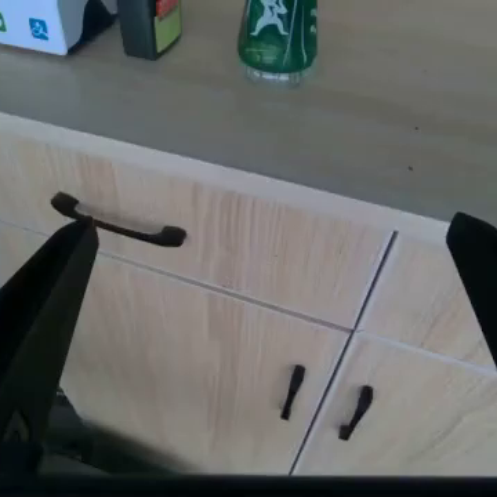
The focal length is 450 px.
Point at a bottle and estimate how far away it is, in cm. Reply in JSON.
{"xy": [278, 39], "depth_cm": 36.0}
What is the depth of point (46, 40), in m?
0.39
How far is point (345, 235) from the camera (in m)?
0.33
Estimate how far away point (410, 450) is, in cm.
61.3
